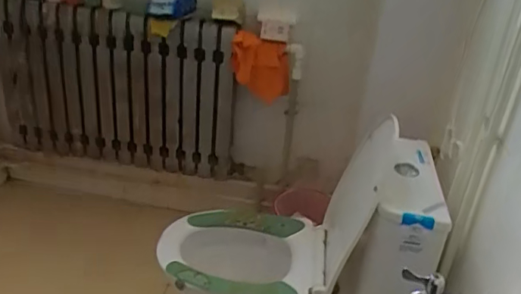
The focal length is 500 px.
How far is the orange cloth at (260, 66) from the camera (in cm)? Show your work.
Edge pixels: (237, 31), (286, 94)
Real size ≈ 27.4 cm
Size in the image = √((286 - 237)² + (94 - 31)²) = 80 px
Distance = focal length · real size / size in the image = 500 · 27.4 / 80 = 171.2 cm
